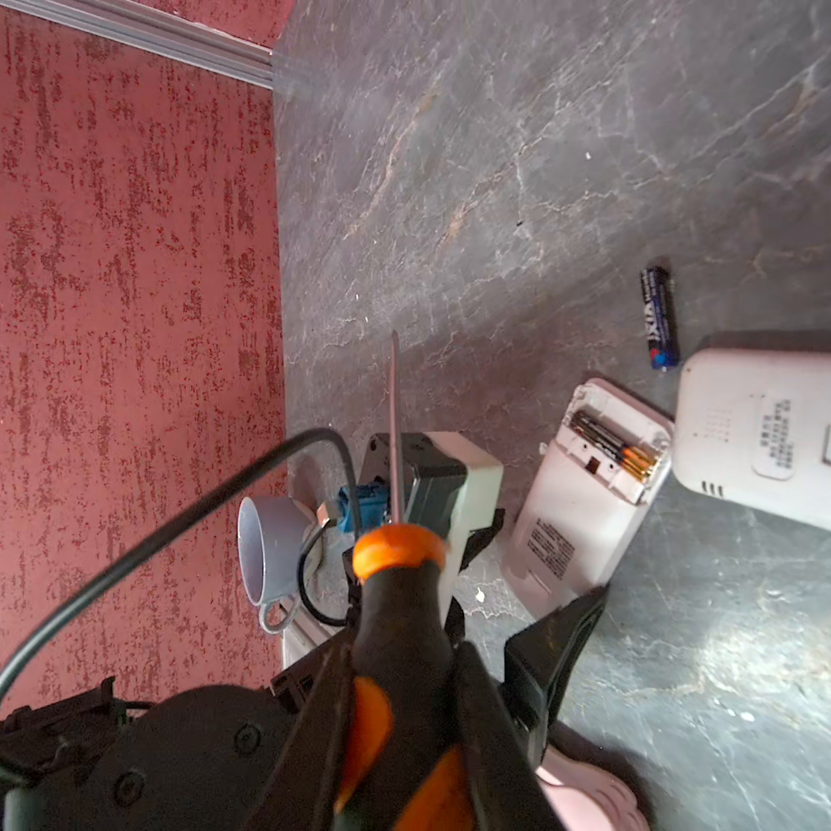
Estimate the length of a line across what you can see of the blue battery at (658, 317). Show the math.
True size ≈ 4.5 cm
Endpoints: (652, 264), (665, 371)
Size in the image = √((665 - 652)² + (371 - 264)²) = 108 px
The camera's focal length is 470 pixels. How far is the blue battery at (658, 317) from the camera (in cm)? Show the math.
Depth = focal length × true size / size in the image = 470 × 4.5 / 108 = 19.6 cm
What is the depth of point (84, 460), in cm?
59.2
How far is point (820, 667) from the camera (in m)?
0.167
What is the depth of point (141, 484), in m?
0.625
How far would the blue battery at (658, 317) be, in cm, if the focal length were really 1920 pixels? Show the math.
Depth = focal length × true size / size in the image = 1920 × 4.5 / 108 = 80.0 cm
